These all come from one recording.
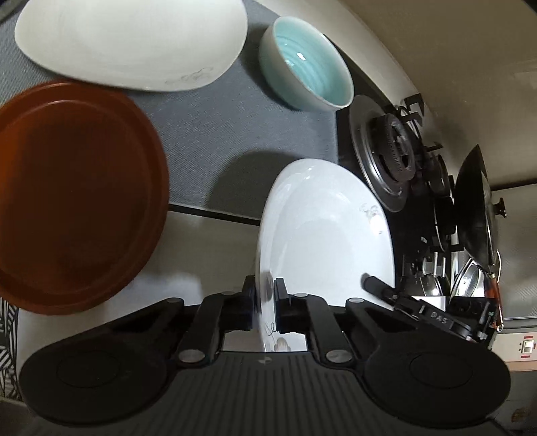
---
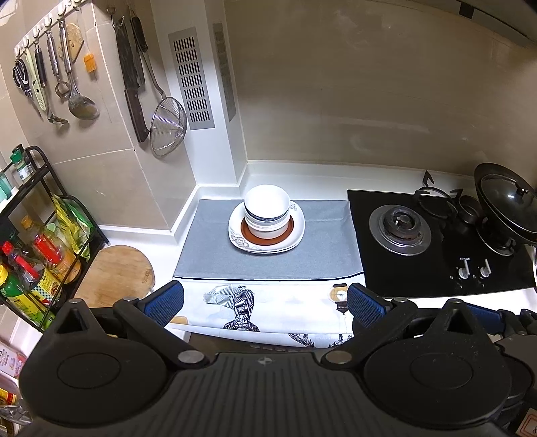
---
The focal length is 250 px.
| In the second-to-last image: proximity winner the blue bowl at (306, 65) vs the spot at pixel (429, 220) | the blue bowl at (306, 65) |
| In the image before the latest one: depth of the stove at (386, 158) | 32.3 cm |
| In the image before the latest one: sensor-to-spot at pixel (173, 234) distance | 15.7 cm |
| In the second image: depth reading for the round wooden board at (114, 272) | 63.9 cm |
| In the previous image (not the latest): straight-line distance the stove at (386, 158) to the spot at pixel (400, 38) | 32.2 cm |
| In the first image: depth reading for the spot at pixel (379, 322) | 7.9 cm |
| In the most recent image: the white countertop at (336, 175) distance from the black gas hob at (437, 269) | 48.1 cm |
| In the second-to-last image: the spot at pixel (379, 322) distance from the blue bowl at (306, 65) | 28.6 cm |
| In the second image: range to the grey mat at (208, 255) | 67.8 cm |
